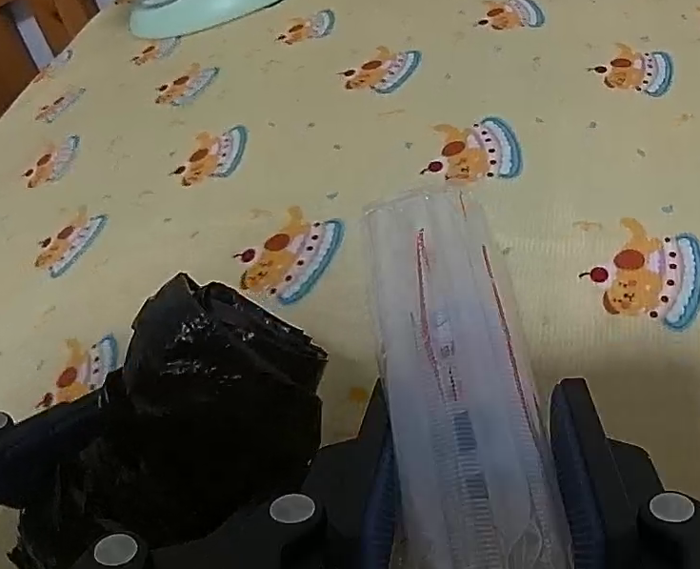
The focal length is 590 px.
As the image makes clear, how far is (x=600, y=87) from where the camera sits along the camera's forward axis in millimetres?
215

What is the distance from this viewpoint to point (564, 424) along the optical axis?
9.5cm

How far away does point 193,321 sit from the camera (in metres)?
0.115

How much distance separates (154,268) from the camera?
0.703 feet

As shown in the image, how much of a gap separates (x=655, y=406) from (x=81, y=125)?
1.064 feet

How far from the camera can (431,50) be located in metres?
0.263

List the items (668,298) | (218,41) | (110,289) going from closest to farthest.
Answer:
(668,298)
(110,289)
(218,41)

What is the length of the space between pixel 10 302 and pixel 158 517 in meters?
0.161

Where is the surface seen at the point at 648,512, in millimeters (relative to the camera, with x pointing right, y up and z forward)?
(41, -34, 71)

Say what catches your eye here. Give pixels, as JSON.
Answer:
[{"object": "clear plastic packet", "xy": [465, 385]}]

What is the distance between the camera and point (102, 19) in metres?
0.445

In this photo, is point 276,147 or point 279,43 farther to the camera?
point 279,43

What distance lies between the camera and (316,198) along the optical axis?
21.3 cm

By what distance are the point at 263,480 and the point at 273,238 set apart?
4.16 inches

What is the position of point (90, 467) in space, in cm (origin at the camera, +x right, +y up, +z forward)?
(-6.2, -4.2, 12.4)

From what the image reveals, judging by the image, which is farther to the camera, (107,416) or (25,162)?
(25,162)

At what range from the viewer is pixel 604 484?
3.12 inches

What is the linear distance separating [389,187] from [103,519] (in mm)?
143
